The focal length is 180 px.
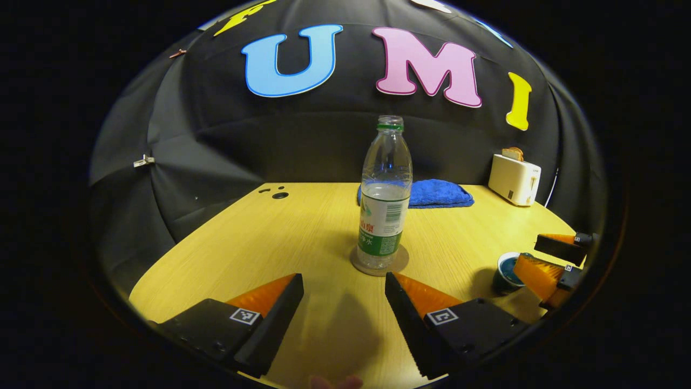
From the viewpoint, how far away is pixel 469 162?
49.5 centimetres

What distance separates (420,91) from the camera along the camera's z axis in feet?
1.224

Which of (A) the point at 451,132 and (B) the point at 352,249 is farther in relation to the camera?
(A) the point at 451,132

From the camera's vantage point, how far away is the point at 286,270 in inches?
9.16

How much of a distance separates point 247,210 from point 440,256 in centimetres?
47.5

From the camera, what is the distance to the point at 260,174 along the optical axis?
0.596m

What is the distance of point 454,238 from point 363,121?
1.359 ft

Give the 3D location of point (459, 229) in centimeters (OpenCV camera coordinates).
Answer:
(24.3, 8.0, 30.4)

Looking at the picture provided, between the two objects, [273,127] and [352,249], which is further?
[273,127]

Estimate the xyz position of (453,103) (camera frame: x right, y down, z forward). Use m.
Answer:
(0.330, -0.321, 0.373)

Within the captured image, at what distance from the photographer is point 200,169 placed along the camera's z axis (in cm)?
51.0

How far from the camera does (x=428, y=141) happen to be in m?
0.469

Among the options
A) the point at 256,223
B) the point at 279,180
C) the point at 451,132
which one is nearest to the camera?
the point at 256,223

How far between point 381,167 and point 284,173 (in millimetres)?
496

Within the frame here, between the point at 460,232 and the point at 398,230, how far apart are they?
0.204 metres

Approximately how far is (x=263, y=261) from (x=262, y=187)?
17.23 inches

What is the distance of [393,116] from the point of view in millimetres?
163

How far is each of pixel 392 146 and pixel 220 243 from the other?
14.58 inches

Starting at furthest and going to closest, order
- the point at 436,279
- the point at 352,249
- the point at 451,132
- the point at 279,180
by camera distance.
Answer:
1. the point at 279,180
2. the point at 451,132
3. the point at 352,249
4. the point at 436,279

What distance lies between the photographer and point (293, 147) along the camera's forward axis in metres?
0.524

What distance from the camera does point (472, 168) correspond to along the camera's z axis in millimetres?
511

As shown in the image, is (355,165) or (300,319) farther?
(355,165)

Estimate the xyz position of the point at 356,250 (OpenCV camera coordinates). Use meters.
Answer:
(0.019, 0.102, 0.277)
